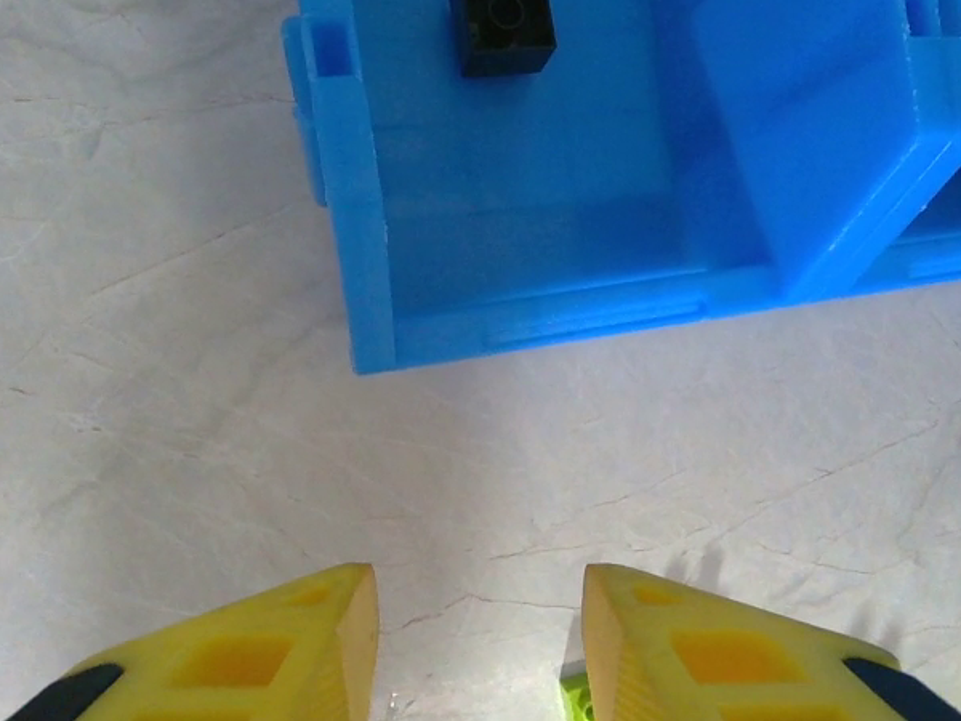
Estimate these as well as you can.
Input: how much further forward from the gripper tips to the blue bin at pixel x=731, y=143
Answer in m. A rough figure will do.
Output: 0.17
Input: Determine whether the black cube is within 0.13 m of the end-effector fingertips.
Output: nope
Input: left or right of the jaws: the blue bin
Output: right
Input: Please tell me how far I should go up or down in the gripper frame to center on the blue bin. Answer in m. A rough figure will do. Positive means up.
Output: +0.04
